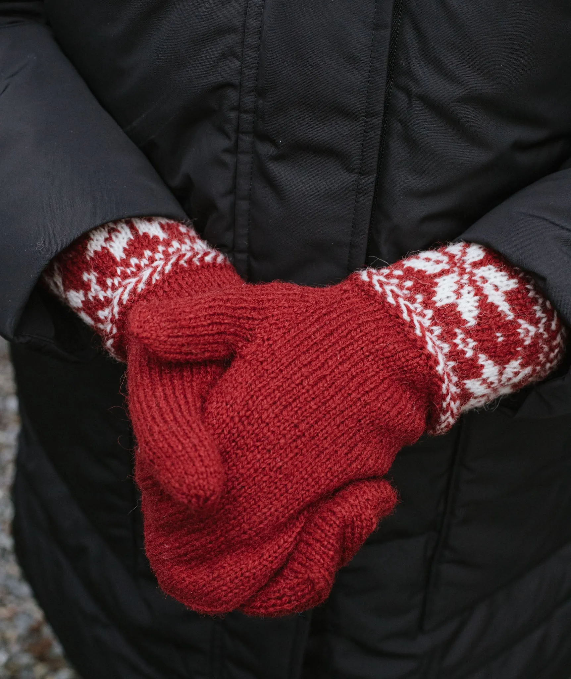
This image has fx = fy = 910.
Which one is less deep in the scene, the point at 22,101 or the mitten thumb at 176,428?
Answer: The mitten thumb at 176,428.
Less than 20 centimetres from the camera: is that where the patterned cuff at 472,324 is?
Answer: No.
Is the pair of red mittens more than 100 centimetres from where the picture was taken?
Answer: No.
I'd like the distance from the camera to the point at 440,468.
Answer: 54.2 centimetres.
Report the depth value at the point at 116,531.
Answer: 62.7 centimetres.
Tell me if the point at 277,218 is nearer to the camera than 60 centimetres.
Answer: Yes.
The patterned cuff at 472,324 to the pair of red mittens at 326,413, how far?
Answer: 8.7 centimetres.
